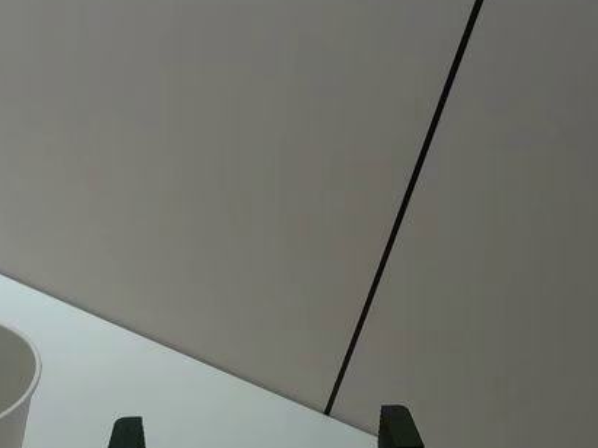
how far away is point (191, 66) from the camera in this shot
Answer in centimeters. 47.0 centimeters
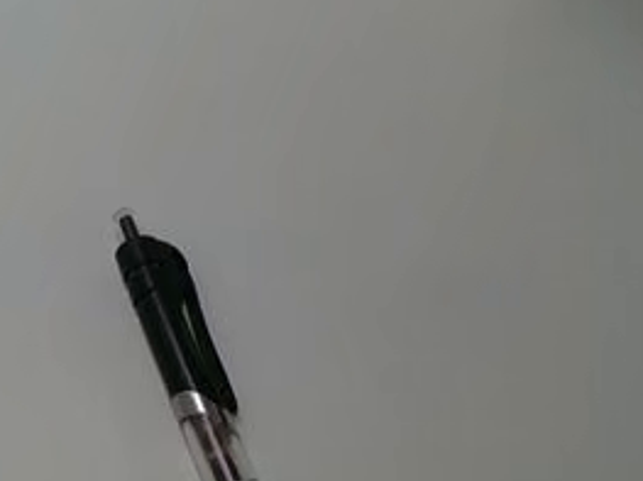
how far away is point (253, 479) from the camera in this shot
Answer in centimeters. 22.5 centimeters
